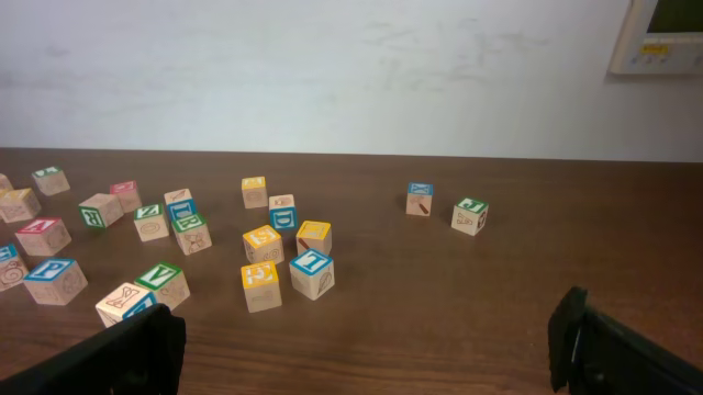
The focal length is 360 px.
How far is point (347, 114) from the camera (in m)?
0.60
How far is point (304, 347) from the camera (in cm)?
28.9
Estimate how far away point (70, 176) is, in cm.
57.4
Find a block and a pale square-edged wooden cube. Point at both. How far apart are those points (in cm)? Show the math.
Block: pixel (55, 281), depth ≈ 31.9 cm
Pale square-edged wooden cube: pixel (259, 274), depth ≈ 31.9 cm
Offset across the image ≈ 18.5 cm
Depth offset = 31.9 − 31.9 = 0.0 cm
Distance = √(offset across the image² + depth offset²) = √(18.5² + 0.0²) = 18.5 cm
